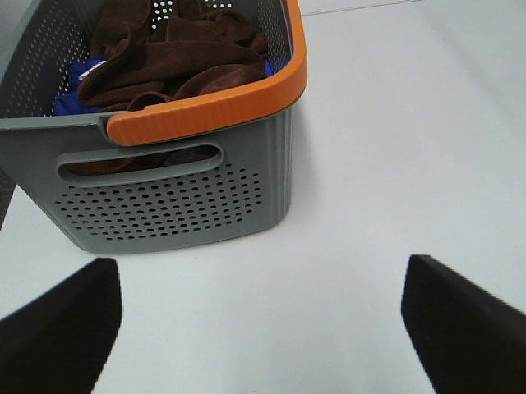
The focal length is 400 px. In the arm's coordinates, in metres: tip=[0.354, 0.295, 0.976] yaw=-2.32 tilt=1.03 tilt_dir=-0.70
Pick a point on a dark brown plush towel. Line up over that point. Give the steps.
Dark brown plush towel: pixel (177, 49)
Where the gripper would land: below the picture
Error right in the picture: about -0.097 m
Error up in the picture: about 0.325 m
Picture right, in the arm's axes = (cos(yaw), sin(yaw)) = (cos(-2.32), sin(-2.32)) = (-0.681, -0.732)
Picture up, in the arm's axes = (-sin(yaw), cos(yaw)) = (0.732, -0.681)
Move = error right * picture right + error up * picture up = -0.097 * (-0.681, -0.732) + 0.325 * (0.732, -0.681) = (0.304, -0.150) m
New position = tip + move = (0.354, 0.295) + (0.304, -0.150) = (0.658, 0.145) m
Length of the move = sqrt(0.304^2 + (-0.150)^2) = 0.339 m
Lined up before the move (within 0.02 m)? 0.339 >= 0.02, so no
